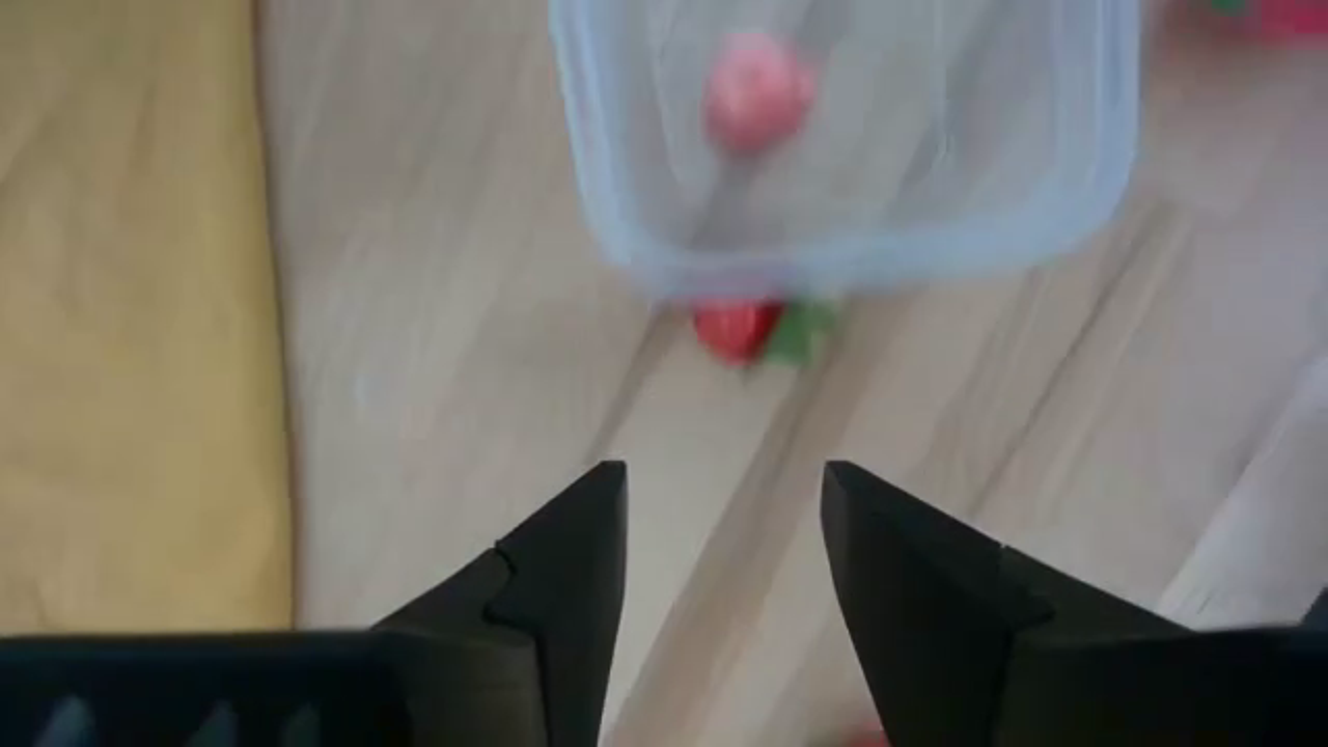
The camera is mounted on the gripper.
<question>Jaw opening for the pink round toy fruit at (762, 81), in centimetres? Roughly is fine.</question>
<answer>around 3 centimetres</answer>
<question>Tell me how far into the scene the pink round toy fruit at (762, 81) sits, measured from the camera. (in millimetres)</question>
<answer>around 192 millimetres</answer>
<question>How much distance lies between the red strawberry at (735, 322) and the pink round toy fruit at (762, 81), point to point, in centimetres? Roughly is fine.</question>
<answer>around 7 centimetres</answer>
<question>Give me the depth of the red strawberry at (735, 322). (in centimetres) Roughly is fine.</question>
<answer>around 19 centimetres</answer>
